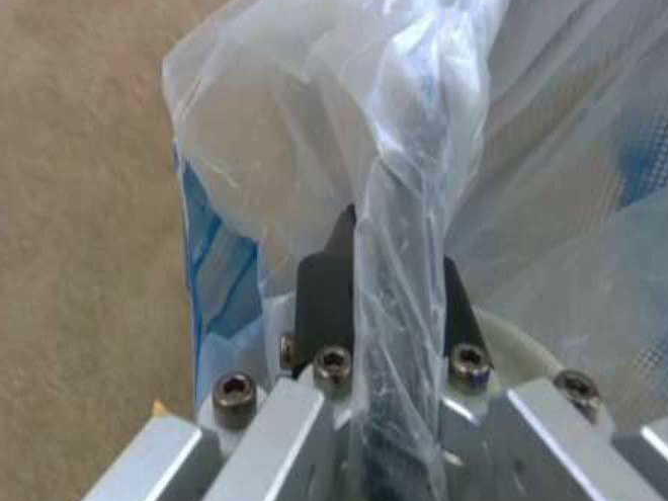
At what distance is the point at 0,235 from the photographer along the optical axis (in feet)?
1.147

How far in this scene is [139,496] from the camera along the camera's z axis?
71 mm

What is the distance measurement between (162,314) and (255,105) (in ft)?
0.825

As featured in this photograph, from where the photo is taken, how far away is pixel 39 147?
1.247 feet

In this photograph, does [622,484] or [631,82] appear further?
[631,82]

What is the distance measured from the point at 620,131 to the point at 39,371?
0.364 meters

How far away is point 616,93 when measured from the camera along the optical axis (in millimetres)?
199

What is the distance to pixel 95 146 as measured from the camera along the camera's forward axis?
400 millimetres

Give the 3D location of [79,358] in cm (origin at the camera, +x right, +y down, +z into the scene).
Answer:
(-18.3, 5.8, 34.8)

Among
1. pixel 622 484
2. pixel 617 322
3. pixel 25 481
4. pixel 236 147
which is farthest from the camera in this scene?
pixel 25 481

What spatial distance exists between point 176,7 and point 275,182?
0.369m

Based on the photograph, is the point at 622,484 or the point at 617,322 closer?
the point at 622,484

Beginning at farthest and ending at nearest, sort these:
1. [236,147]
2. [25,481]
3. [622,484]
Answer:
[25,481], [236,147], [622,484]

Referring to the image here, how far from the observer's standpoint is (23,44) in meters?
0.401

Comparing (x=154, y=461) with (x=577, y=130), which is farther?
(x=577, y=130)

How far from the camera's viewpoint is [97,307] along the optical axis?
36.3 cm

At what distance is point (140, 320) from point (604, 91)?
1.058ft

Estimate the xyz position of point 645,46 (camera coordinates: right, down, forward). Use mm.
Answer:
(119, -59, 189)

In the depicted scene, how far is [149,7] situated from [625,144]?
1.366 ft

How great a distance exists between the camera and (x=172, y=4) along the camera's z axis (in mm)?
475

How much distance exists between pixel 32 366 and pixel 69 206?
9.5 centimetres

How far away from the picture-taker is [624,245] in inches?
8.85

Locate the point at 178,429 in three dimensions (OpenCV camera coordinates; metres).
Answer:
(-0.026, 0.023, 0.083)
